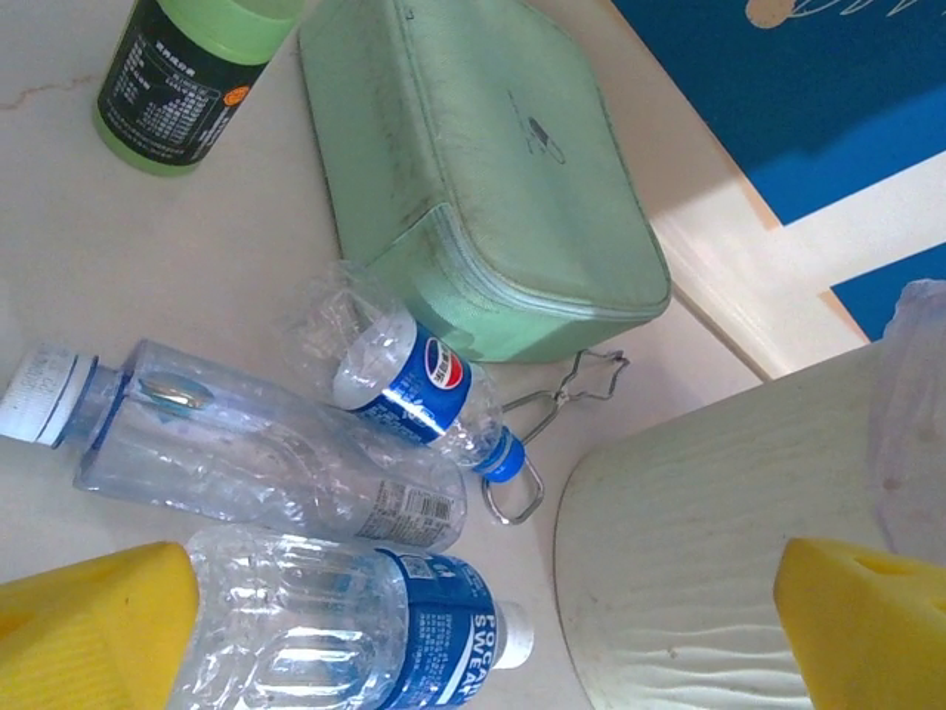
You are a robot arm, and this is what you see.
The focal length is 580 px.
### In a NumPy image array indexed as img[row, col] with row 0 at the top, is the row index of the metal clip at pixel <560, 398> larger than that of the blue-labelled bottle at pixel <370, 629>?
no

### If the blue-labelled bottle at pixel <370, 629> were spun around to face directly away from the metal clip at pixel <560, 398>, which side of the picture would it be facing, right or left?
left

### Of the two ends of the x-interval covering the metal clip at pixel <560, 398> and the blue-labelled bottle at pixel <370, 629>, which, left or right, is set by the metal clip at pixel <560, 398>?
right

